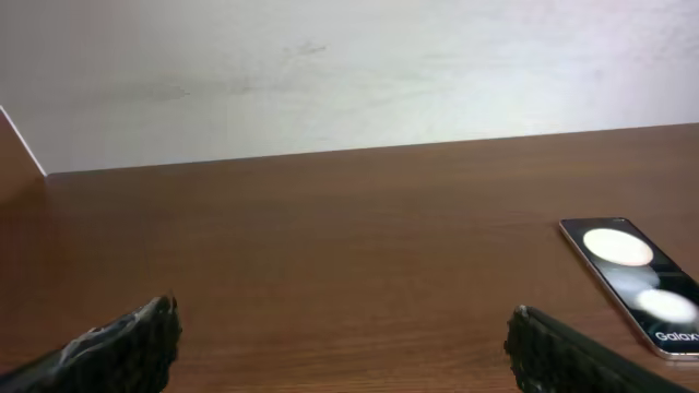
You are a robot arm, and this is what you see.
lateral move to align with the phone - Right 257 millimeters.
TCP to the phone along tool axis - 162 millimeters.
